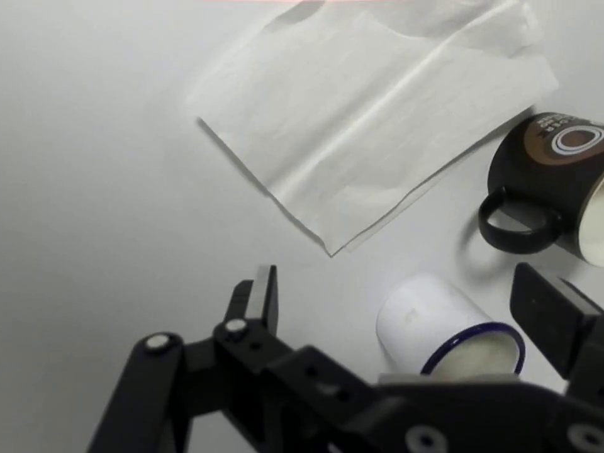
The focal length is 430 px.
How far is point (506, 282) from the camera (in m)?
0.411
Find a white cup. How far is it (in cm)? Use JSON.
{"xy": [428, 318], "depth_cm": 32.8}
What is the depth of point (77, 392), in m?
0.315
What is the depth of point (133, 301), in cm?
29.8
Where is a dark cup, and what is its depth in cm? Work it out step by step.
Pixel: (569, 176)
Edges: (571, 253), (602, 124)
Span in pixels = sqrt((602 - 571)**2 + (253 - 124)**2) = 133 px
Real span ~ 8.9 cm
Distance from the camera = focal length * real span / span in pixels = 430 * 8.9 / 133 = 28.8 cm
